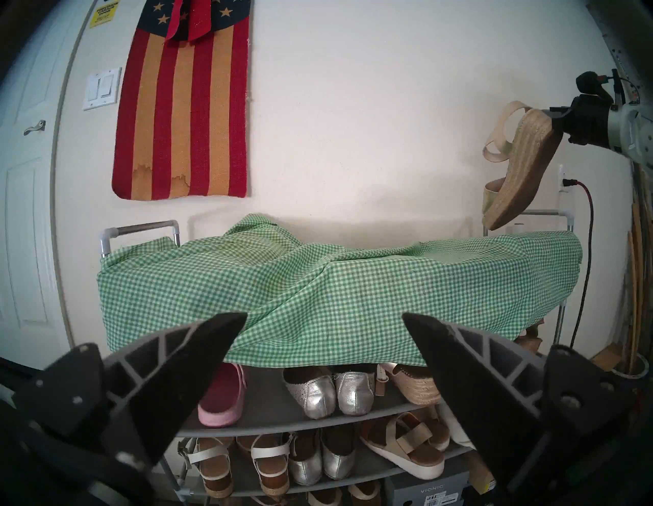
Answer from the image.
How far into the scene is the spot at pixel (446, 414), counting from the camera?
A. 122mm
B. 255mm
C. 59mm
D. 533mm
=> D.
How far does the camera sit from the spot at pixel (376, 261)?
A. 655mm
B. 95mm
C. 344mm
D. 181mm
=> C.
From the camera, how far is the spot at pixel (570, 246)?
A. 407mm
B. 647mm
C. 1028mm
=> A.
how far the spot at pixel (264, 348) from the spot at pixel (446, 414)
A. 497mm
B. 986mm
=> A.
How far off is the spot at pixel (479, 213) from whoever took this picture?
A. 734mm
B. 221mm
C. 1337mm
D. 402mm
=> A.
Tell me how far into the scene the spot at pixel (408, 186) sits, measured from the camera.
A. 689mm
B. 444mm
=> A.
